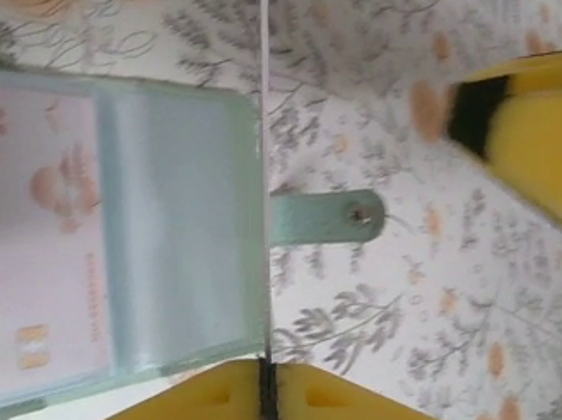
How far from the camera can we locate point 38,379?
0.661 ft

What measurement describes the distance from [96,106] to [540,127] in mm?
138

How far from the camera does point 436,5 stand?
1.429ft

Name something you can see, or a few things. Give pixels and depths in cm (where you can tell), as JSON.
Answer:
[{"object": "pale pink credit card", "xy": [265, 135]}, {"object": "snap strap", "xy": [325, 214], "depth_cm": 28.4}, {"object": "card holder", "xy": [181, 248], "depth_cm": 25.0}]

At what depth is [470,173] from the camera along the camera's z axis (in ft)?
1.445

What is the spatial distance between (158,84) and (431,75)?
224mm

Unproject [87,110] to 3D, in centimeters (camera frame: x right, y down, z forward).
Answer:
(-6.2, -3.2, 21.0)

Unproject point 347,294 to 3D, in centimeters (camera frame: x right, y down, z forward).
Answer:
(3.2, 4.0, 32.5)

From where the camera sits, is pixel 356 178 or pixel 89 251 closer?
pixel 89 251

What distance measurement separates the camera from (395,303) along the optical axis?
0.355 meters

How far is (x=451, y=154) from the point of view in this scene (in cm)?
42.4

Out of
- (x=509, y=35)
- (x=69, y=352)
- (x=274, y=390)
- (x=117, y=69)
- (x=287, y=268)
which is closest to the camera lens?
(x=274, y=390)

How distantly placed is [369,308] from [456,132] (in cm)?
18.0

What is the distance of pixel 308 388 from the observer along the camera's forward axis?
85mm

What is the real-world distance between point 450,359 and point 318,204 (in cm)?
15.8

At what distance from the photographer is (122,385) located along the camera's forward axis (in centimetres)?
22.6

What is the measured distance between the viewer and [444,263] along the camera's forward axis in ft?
1.312

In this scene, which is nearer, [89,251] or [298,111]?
[89,251]
